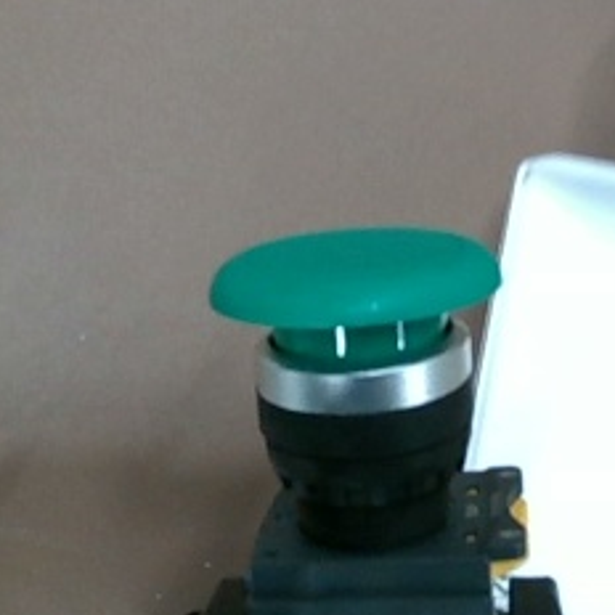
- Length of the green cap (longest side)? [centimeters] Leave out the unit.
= 3.7
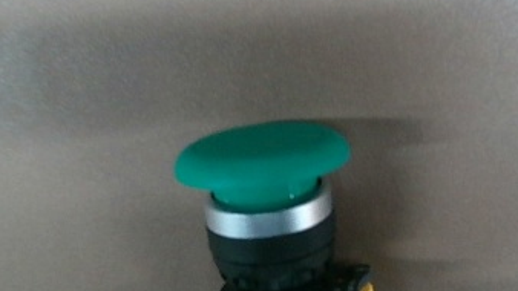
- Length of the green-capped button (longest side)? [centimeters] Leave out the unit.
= 3.7
